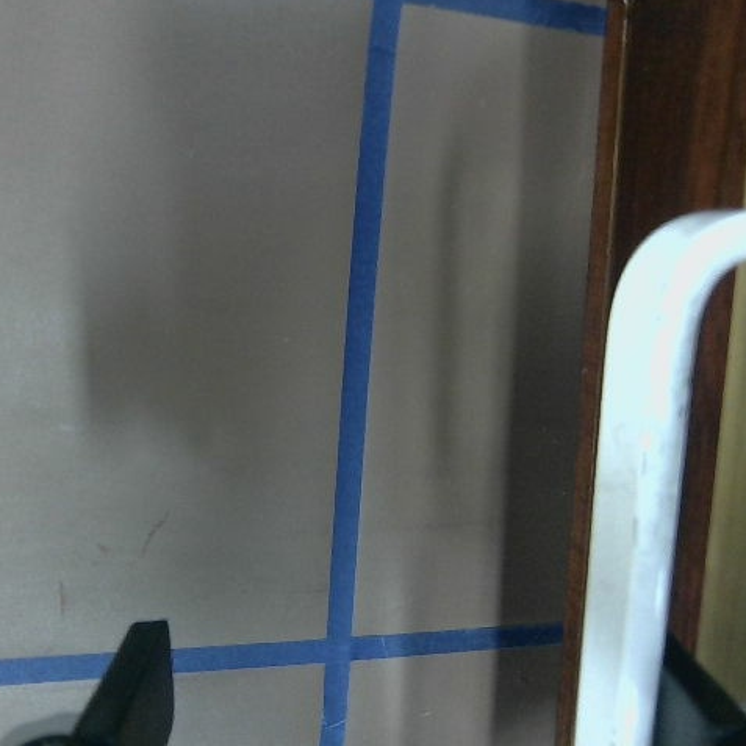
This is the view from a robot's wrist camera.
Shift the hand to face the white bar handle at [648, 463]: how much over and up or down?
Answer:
Right by 0.045 m / up by 0.044 m
